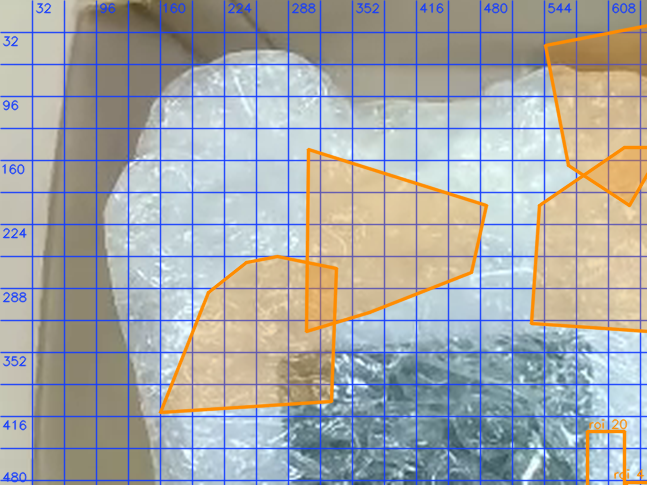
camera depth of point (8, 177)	10.9 inches.
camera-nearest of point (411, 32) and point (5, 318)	Point (5, 318).
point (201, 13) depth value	12.2 inches.
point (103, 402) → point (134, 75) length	4.8 inches.
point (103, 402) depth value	12.2 inches.
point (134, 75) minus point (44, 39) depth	1.7 inches.
